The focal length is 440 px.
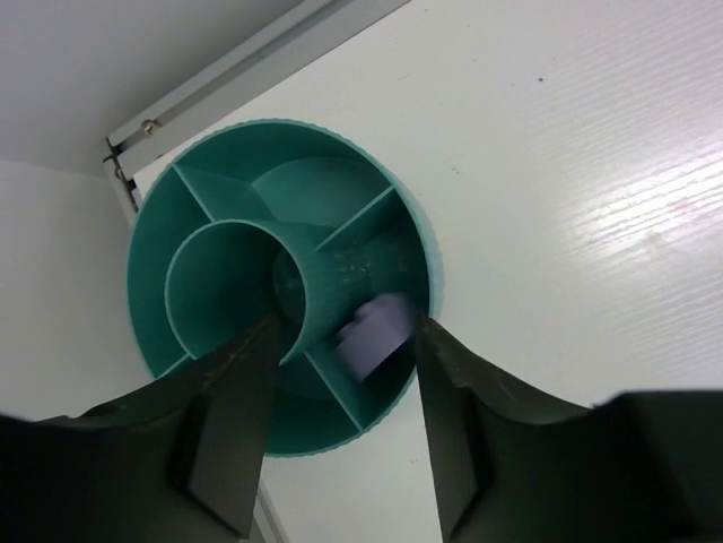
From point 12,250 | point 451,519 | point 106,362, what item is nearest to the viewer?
point 451,519

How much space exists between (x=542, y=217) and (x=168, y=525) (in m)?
0.23

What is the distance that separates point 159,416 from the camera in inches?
2.69

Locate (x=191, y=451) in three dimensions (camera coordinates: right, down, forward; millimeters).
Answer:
(-30, 31, 77)

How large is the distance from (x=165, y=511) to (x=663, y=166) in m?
0.27

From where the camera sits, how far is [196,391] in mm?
84

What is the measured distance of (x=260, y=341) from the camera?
128mm

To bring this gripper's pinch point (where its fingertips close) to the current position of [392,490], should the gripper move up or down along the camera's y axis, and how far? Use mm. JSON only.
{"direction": "down", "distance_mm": 122}

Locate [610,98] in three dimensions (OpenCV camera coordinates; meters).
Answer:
(0.132, -0.093, 0.237)

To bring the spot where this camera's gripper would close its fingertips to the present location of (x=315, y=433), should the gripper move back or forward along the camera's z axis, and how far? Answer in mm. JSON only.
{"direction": "forward", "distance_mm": 54}

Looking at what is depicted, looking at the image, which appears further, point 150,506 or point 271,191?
point 271,191

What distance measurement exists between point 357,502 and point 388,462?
3.7cm

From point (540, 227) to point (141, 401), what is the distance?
226 millimetres

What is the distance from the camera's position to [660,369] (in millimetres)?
239

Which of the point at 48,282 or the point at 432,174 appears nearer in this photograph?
the point at 432,174

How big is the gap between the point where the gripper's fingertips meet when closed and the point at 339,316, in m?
0.05

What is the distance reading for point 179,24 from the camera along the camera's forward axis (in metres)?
0.28

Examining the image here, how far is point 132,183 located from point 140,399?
314 mm

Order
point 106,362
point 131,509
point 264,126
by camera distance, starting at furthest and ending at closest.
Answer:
point 106,362 > point 264,126 > point 131,509

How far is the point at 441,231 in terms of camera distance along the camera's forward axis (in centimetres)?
26.5

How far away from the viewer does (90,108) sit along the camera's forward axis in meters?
0.32

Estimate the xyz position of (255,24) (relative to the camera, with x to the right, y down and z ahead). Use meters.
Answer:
(-0.076, -0.171, 0.304)

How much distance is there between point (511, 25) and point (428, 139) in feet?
0.25

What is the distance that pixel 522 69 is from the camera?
247 mm

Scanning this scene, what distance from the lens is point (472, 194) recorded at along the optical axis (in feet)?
0.85

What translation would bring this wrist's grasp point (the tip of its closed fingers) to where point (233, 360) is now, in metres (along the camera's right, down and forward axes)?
(-0.024, 0.002, -0.046)

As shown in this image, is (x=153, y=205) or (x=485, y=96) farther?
(x=485, y=96)
